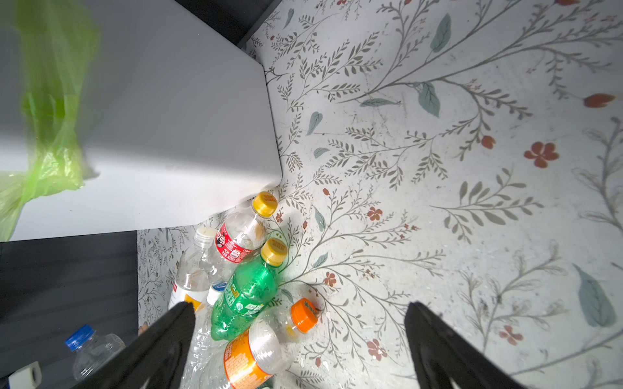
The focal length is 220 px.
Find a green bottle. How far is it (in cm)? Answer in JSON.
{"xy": [251, 287], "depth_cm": 26.4}
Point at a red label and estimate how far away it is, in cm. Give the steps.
Position in the image: (230, 250)
Edges: (216, 233), (243, 258)
Apparent size = √((243 − 216)² + (258 − 233)²) = 37 px
Actual size ≈ 4.8 cm
Distance from the camera = focal length × actual size ÷ apparent size = 220 × 4.8 ÷ 37 = 28.5 cm
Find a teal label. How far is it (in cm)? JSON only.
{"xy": [237, 300], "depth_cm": 26.9}
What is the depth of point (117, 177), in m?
0.176
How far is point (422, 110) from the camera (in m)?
0.205
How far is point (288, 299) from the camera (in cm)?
29.5
